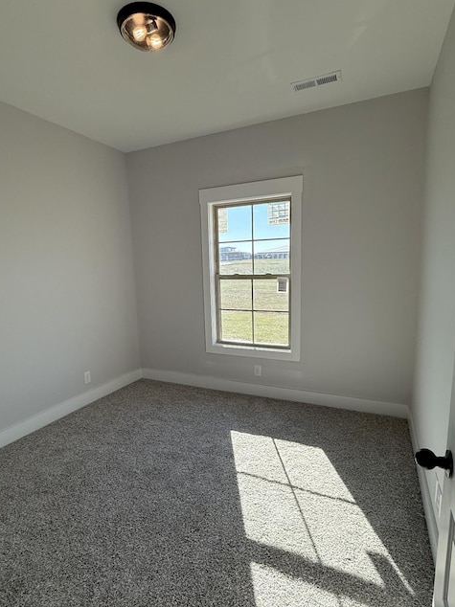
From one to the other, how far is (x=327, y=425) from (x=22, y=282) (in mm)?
2854

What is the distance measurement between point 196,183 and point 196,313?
4.50 feet

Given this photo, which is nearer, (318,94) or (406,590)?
(406,590)

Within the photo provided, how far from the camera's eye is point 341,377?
303cm

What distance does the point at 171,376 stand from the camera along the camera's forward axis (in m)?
3.85

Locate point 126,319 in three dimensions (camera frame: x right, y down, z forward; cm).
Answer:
(-119, 20, 380)

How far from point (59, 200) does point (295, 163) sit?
2177mm

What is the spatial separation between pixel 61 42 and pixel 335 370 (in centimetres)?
312

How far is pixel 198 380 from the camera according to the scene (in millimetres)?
3691

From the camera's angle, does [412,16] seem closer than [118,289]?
Yes

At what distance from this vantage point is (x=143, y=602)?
131cm

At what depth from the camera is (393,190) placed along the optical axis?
8.77 feet

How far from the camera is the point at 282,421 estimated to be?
284cm

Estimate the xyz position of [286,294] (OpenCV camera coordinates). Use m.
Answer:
(0.58, -0.08, 3.20)

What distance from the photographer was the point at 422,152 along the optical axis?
256 cm

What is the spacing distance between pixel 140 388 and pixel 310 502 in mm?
2356

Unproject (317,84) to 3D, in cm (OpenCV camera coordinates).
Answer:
(65, -158, 243)

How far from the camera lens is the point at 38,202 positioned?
9.24ft

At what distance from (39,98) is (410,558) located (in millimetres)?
3716

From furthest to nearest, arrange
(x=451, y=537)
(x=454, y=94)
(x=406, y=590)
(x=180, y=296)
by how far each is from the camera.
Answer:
(x=180, y=296) → (x=454, y=94) → (x=406, y=590) → (x=451, y=537)

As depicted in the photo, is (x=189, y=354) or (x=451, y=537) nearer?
(x=451, y=537)

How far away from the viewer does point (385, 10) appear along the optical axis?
68.7 inches

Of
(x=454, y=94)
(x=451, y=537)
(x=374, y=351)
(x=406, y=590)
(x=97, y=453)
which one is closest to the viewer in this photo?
(x=451, y=537)
